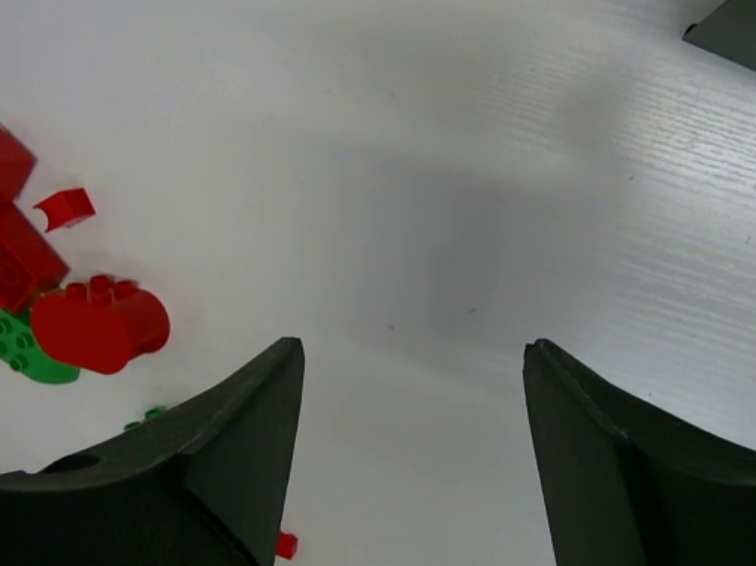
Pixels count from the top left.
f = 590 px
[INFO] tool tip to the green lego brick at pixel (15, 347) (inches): 11.5
